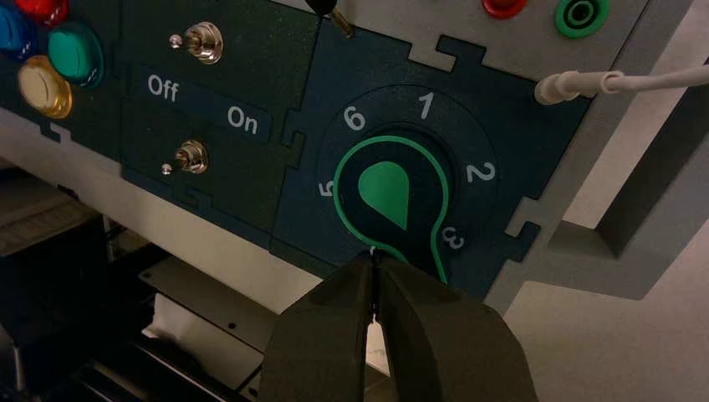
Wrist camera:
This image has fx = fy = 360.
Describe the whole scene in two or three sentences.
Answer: A tilted control panel with dark, puzzle-shaped sections fills the upper part of the view, carrying colourful round buttons, metal toggle switches and a numbered rotary dial outlined in green. A white cable is plugged in at the right, near red and green round sockets. Dark gripper fingers reach up from the bottom edge towards the dial, with more equipment in shadow at the lower left.
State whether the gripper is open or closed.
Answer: The gripper looks closed, with its fingertips together.
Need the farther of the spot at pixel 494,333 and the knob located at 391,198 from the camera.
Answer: The knob located at 391,198.
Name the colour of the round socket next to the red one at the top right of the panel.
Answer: Green
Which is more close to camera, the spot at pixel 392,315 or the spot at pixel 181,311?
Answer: The spot at pixel 392,315.
